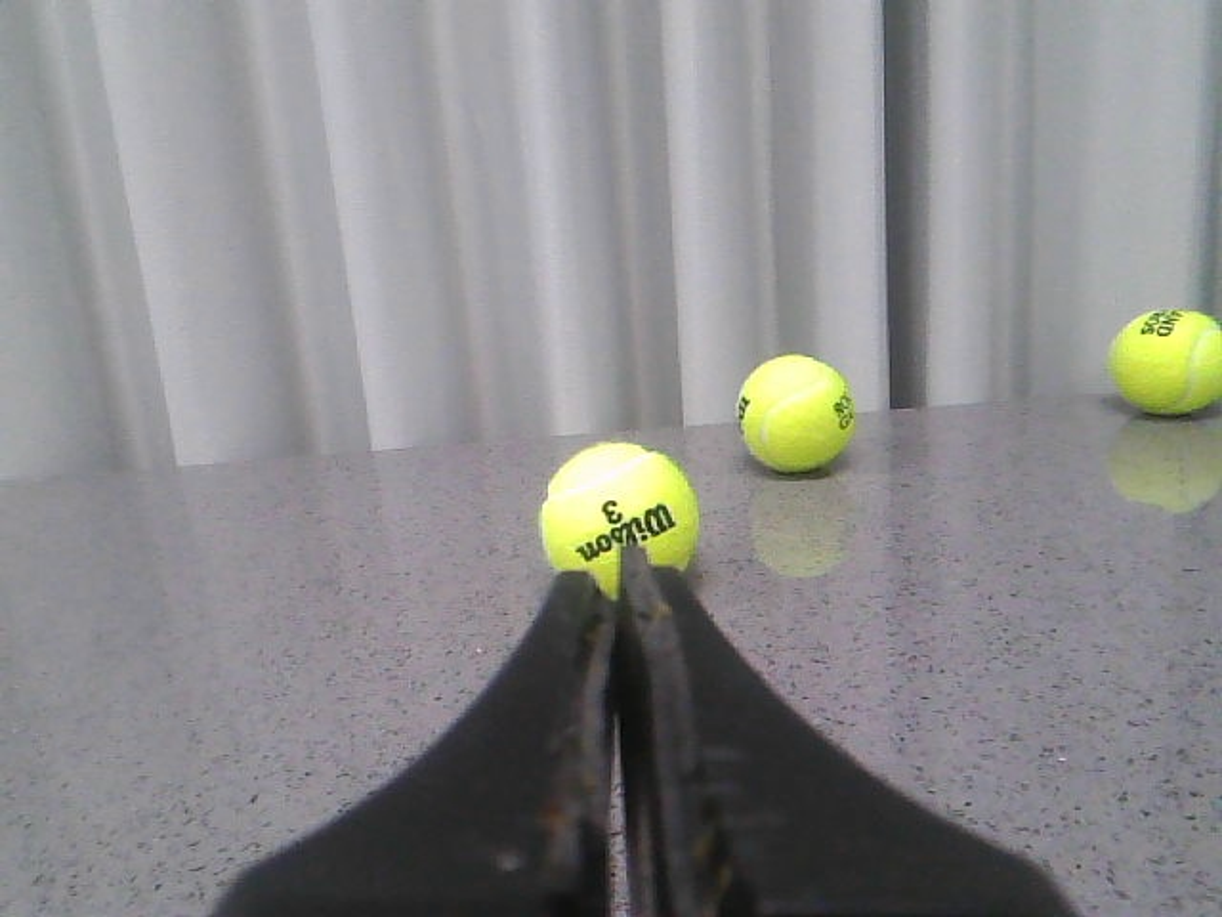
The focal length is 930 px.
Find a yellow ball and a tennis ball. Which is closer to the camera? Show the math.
Yellow ball: at (617, 495), depth ≈ 37.4 cm
Tennis ball: at (1165, 358), depth ≈ 55.9 cm
Depths: 37.4 < 55.9
Closer: yellow ball
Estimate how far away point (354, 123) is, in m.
0.625
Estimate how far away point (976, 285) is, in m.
0.643
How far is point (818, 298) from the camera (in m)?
0.656
